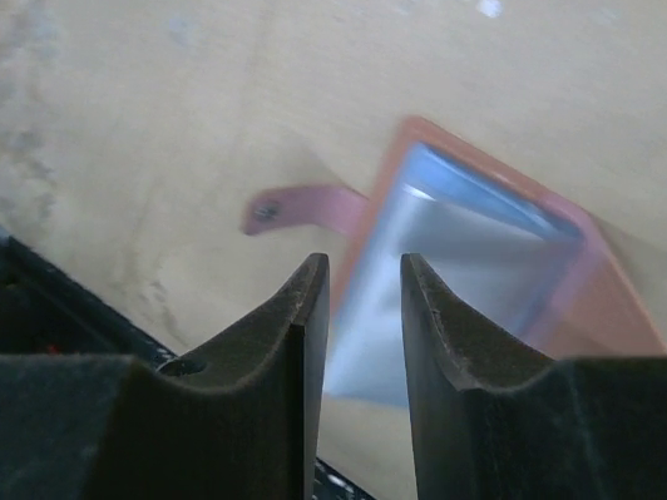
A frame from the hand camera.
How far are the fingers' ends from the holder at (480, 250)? 74 millimeters
